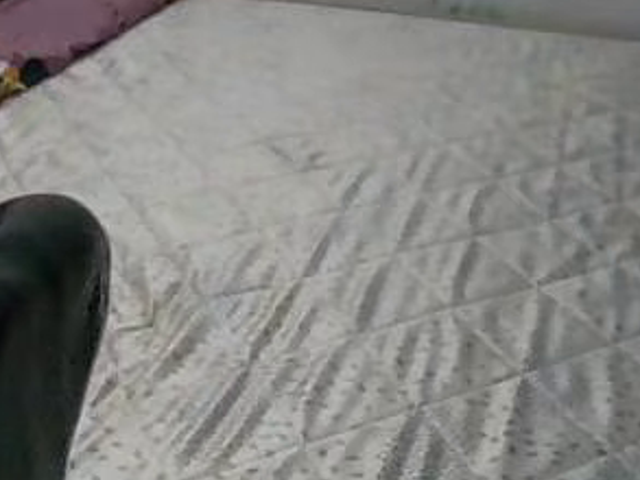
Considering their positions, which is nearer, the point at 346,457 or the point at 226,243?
the point at 346,457

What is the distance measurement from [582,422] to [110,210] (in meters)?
0.524

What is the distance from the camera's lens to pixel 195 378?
2.325ft

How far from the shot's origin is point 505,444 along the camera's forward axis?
2.134 feet

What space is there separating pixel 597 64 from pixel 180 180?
0.674 meters

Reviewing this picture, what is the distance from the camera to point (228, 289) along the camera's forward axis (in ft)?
2.664

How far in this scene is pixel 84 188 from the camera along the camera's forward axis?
0.975 metres

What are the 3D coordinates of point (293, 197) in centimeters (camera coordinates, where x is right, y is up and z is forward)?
(-2.9, 4.6, 95.3)

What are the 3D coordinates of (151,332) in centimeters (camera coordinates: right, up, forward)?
(-14.4, -7.9, 75.7)

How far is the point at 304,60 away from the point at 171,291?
0.599 metres

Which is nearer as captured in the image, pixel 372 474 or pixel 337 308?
pixel 372 474

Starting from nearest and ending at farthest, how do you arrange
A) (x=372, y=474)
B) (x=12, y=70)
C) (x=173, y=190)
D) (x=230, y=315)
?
(x=372, y=474)
(x=230, y=315)
(x=173, y=190)
(x=12, y=70)

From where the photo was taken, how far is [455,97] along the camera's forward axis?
3.901 feet

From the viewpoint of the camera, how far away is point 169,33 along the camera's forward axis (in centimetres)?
139.6

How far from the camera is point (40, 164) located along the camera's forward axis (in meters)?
1.021

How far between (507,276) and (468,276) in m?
0.037

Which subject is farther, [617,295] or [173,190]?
[173,190]

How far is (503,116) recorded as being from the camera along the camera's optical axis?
1.134 meters

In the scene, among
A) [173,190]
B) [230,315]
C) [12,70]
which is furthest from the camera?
[12,70]

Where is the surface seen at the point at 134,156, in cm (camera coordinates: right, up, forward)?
(-22.0, 10.0, 104.2)

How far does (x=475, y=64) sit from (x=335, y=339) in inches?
26.66

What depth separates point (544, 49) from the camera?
1347mm

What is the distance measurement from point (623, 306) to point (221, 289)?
36.5 cm
